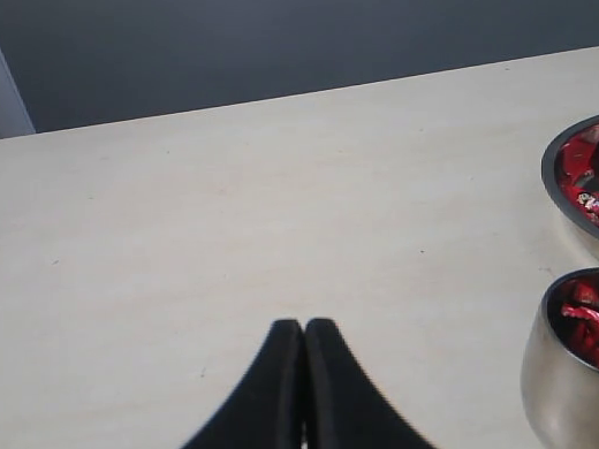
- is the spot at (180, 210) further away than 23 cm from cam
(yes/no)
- Yes.
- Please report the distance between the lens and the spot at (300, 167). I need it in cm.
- Approx. 56 cm.
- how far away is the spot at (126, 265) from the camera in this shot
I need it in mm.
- Approx. 459 mm.
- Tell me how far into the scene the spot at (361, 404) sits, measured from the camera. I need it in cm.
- Approx. 8 cm.
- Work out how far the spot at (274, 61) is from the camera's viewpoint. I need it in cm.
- Approx. 95 cm.
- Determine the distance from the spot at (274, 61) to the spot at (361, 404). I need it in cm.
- Approx. 92 cm.
